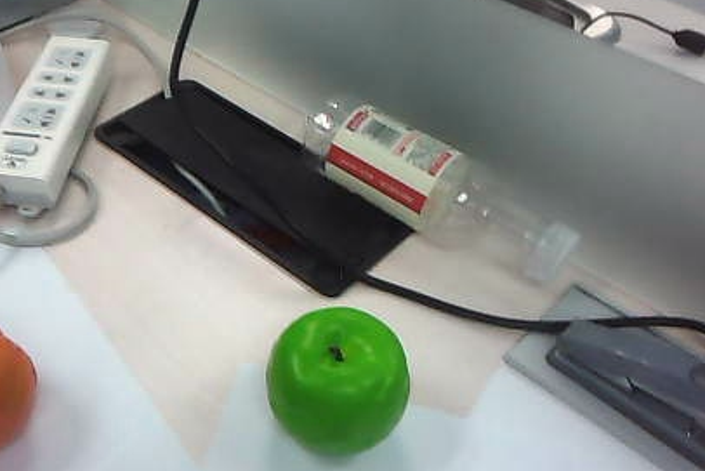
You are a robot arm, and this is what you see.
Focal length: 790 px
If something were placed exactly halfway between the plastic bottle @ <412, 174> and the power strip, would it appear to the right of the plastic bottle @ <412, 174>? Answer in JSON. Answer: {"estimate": "no"}
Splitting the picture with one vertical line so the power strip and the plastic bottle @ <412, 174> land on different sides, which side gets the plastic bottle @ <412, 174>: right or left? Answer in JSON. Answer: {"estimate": "right"}
